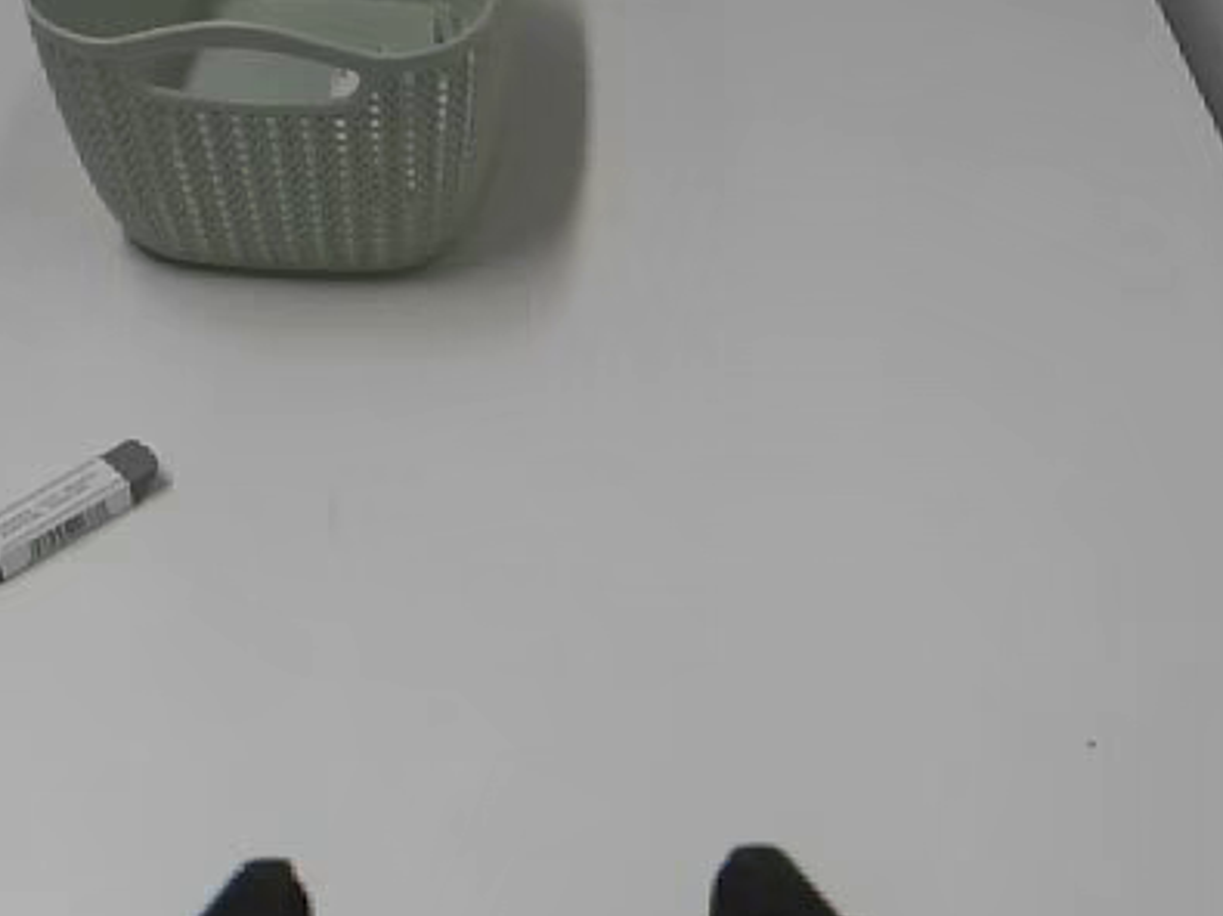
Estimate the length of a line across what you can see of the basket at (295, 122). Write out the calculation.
True span ≈ 13.4 cm
Edge pixels: (66, 120), (496, 120)
Apparent span = 496 − 66 = 430 px
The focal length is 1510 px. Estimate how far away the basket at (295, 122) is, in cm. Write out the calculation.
Depth = focal length × true span / apparent span = 1510 × 13.4 / 430 = 47.1 cm
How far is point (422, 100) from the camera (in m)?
0.46
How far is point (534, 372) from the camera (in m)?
0.49
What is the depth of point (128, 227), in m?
0.51
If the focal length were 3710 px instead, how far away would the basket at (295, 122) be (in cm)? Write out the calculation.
Depth = focal length × true span / apparent span = 3710 × 13.4 / 430 = 115.6 cm
